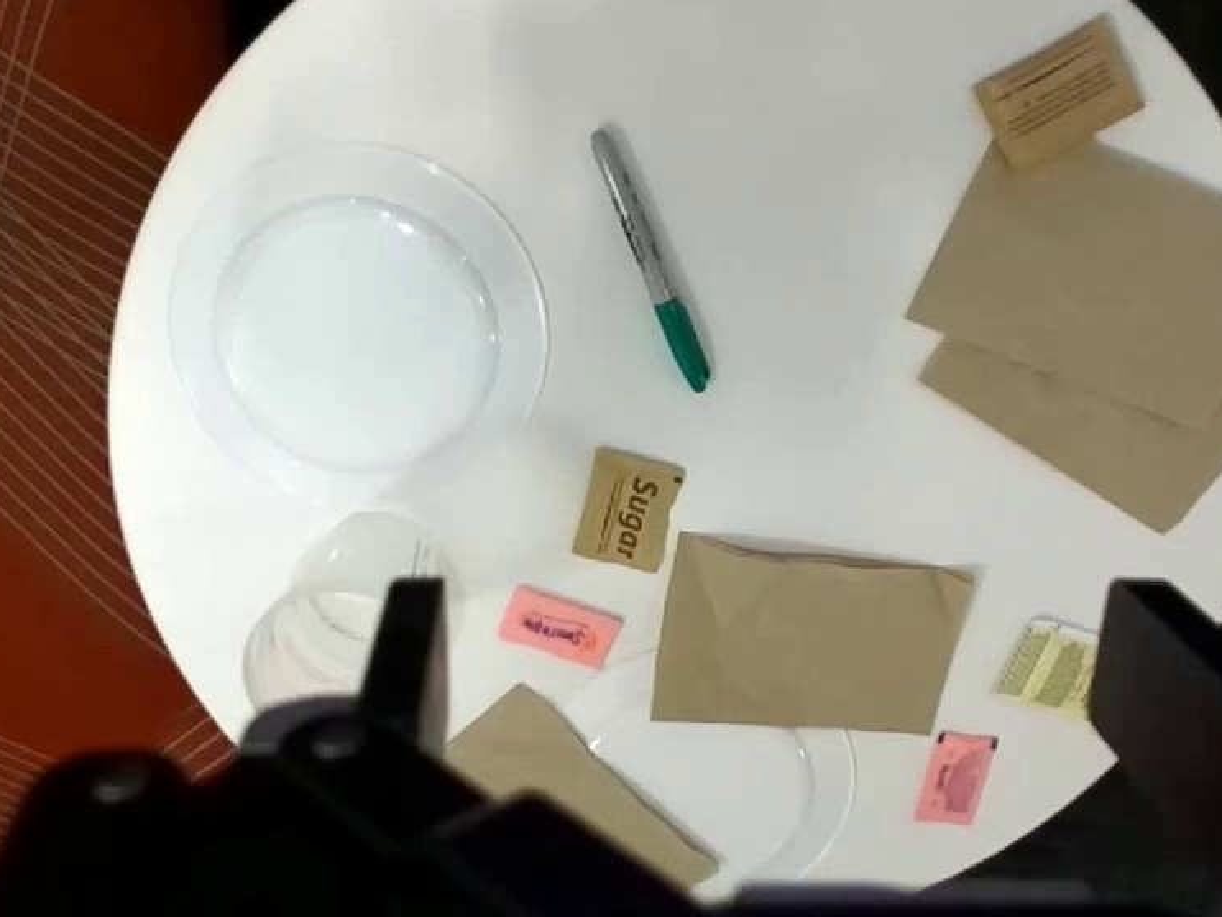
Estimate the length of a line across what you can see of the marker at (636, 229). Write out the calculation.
Real size ≈ 13.4 cm
Endpoints: (596, 132), (704, 390)
Size in pixels = √((704 − 596)² + (390 − 132)²) = 280 px
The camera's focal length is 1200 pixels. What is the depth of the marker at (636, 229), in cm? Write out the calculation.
Depth = focal length × real size ÷ size in pixels = 1200 × 13.4 ÷ 280 = 57.4 cm
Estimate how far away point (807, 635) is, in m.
0.660
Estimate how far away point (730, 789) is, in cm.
70.3
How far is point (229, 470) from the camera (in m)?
0.634
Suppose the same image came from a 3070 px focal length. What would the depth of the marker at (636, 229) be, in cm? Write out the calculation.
Depth = focal length × real size ÷ size in pixels = 3070 × 13.4 ÷ 280 = 146.9 cm
